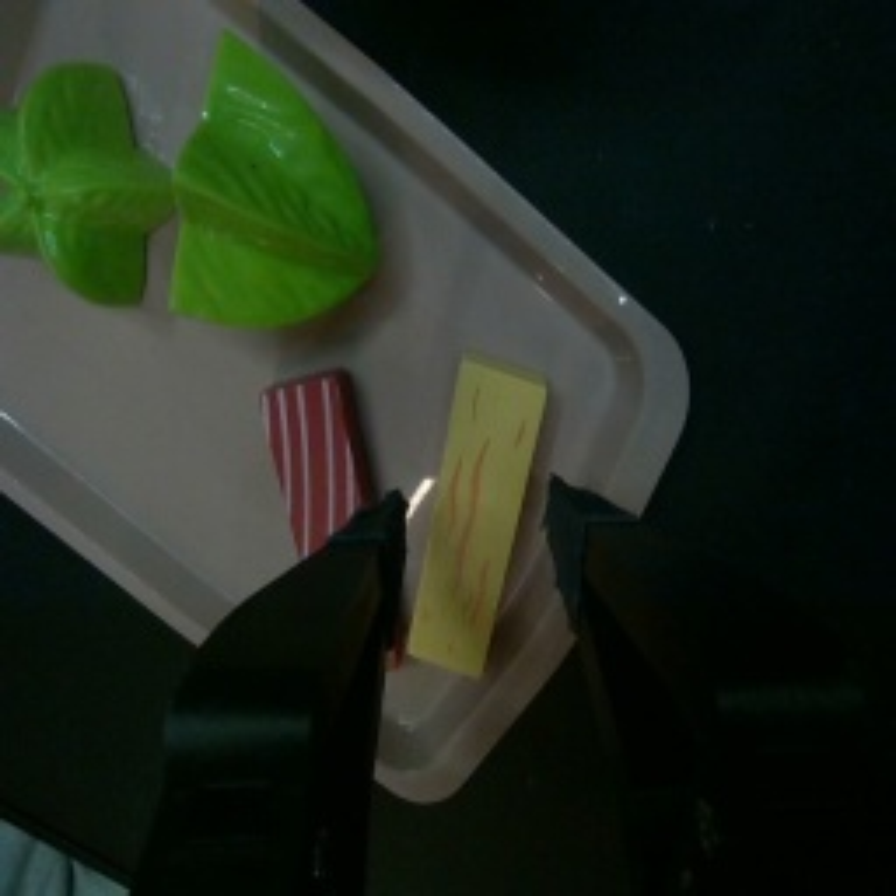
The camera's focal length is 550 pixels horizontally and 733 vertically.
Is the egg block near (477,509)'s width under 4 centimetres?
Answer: yes
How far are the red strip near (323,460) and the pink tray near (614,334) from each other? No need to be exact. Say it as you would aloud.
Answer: nine centimetres
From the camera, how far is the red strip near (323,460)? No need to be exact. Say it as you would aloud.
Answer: seventeen centimetres
